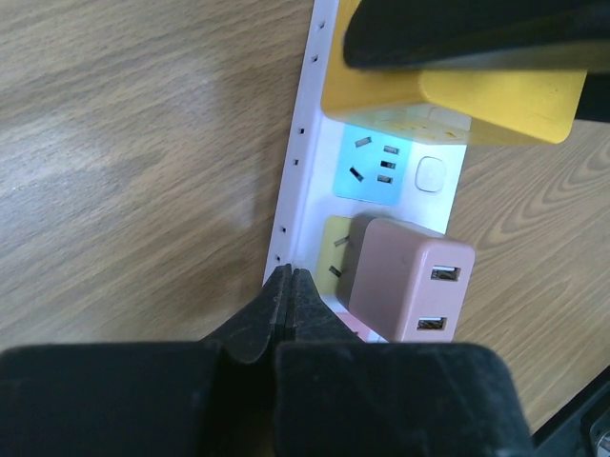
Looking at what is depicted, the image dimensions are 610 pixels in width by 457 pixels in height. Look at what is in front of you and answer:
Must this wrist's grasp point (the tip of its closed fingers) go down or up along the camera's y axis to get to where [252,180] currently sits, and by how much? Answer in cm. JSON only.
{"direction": "up", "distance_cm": 4.0}

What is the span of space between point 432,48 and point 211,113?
0.343 ft

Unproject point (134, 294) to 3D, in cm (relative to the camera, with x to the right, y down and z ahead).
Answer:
(-7.3, 2.6, 15.7)

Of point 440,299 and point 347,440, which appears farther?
point 440,299

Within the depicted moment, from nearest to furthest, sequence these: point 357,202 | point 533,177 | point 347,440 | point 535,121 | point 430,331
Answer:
point 347,440 < point 535,121 < point 430,331 < point 357,202 < point 533,177

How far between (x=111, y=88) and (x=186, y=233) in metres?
0.06

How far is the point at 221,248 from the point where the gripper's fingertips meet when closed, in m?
0.04

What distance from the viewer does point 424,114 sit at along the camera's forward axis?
0.332 ft

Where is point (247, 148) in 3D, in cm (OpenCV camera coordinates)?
(-2.6, -3.7, 16.3)

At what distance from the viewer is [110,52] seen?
13.6 cm

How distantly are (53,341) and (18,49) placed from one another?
4.27 inches

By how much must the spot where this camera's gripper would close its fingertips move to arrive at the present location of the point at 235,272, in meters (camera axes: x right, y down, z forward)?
(-0.027, 0.002, 0.023)

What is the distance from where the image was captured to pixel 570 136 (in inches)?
9.58

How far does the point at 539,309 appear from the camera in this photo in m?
0.27

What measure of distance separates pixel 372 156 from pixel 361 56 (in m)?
0.06

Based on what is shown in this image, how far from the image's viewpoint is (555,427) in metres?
0.31

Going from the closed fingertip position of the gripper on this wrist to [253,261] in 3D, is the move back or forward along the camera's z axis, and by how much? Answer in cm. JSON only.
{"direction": "forward", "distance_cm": 2.5}

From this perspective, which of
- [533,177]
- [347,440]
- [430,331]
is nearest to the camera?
[347,440]

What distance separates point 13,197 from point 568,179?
308mm

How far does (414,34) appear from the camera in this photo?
0.253 ft

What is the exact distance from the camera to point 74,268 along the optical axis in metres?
0.15

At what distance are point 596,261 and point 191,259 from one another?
0.979ft

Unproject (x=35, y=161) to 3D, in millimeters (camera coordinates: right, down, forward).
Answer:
(-99, -26, 134)

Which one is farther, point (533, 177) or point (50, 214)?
point (533, 177)

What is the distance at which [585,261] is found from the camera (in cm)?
27.9

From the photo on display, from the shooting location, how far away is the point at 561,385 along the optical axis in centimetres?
30.1

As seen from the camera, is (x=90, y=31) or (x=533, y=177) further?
(x=533, y=177)
